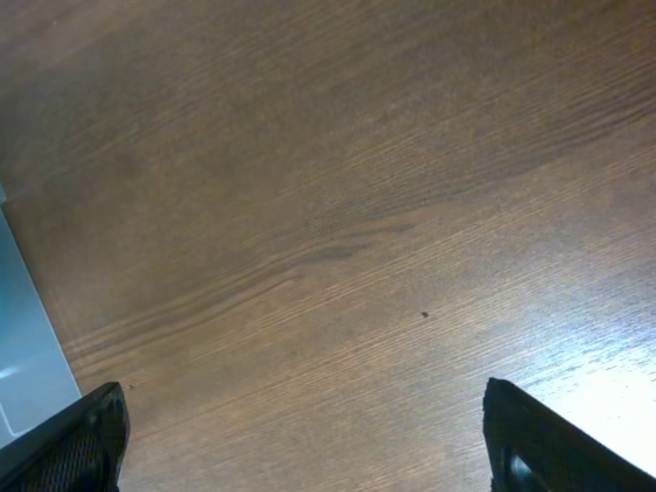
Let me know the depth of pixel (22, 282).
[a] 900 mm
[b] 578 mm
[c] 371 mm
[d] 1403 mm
c
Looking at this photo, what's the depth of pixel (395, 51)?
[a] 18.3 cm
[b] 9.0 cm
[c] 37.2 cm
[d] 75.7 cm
c
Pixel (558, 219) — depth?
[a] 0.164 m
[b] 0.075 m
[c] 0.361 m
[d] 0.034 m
c
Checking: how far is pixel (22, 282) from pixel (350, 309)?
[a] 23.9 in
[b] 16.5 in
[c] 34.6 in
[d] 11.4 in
d
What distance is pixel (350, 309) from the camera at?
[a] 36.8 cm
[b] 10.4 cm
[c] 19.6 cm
a
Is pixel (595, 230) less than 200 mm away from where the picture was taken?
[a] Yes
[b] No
b
